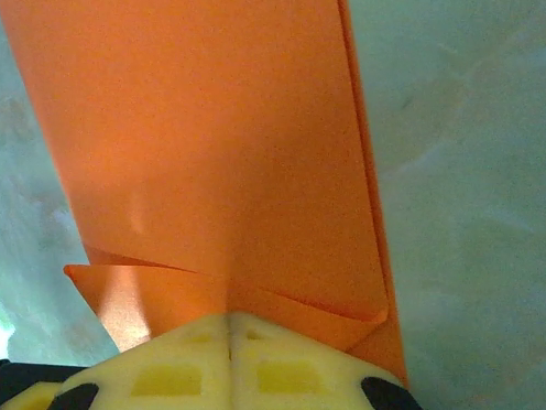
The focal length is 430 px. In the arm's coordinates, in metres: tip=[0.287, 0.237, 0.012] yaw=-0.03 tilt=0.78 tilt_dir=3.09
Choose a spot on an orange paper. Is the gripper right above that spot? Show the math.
Orange paper: pixel (178, 30)
Spot straight below the gripper: (238, 327)
Offset right in the image ≈ -0.011 m
Offset up in the image ≈ 0.063 m
Image right, in the arm's axes = (cos(yaw), sin(yaw)) = (cos(-0.03), sin(-0.03)) = (1.000, -0.030)
Image up, in the arm's axes = (-sin(yaw), cos(yaw)) = (0.030, 1.000)
Move = offset right × image right + offset up × image up = -0.011 × (1.000, -0.030) + 0.063 × (0.030, 1.000) = (-0.009, 0.063) m
New position = tip + move = (0.287, 0.237) + (-0.009, 0.063) = (0.278, 0.300) m
Distance to move = √((-0.009)² + 0.063²) = 0.064 m
Lined up (within 0.02 m)? 0.064 ≥ 0.02, so no
